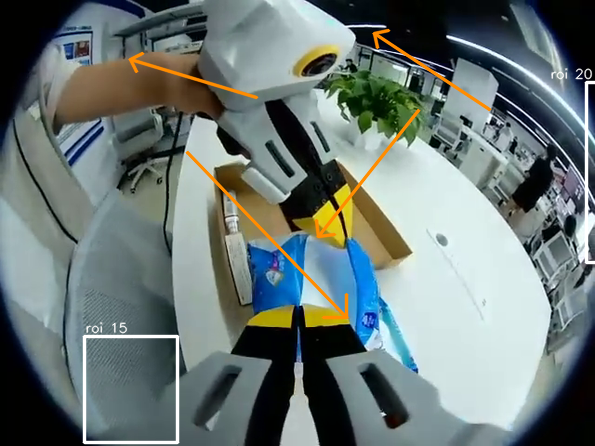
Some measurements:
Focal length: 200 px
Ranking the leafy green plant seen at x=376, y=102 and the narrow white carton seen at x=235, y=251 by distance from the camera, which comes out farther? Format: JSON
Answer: {"estimate": "leafy green plant"}
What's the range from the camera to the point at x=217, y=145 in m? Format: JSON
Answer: {"estimate_m": 0.612}
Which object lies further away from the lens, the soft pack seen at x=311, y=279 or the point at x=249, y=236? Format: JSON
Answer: {"estimate": "point at x=249, y=236"}
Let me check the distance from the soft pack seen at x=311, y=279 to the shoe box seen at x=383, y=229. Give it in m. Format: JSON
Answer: {"estimate_m": 0.283}
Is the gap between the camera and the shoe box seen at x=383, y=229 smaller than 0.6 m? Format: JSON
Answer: {"estimate": true}
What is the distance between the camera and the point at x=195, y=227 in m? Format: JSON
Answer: {"estimate_m": 0.370}
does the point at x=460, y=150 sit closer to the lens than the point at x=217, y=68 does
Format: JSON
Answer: {"estimate": false}
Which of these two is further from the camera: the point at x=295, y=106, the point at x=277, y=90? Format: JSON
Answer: {"estimate": "point at x=295, y=106"}
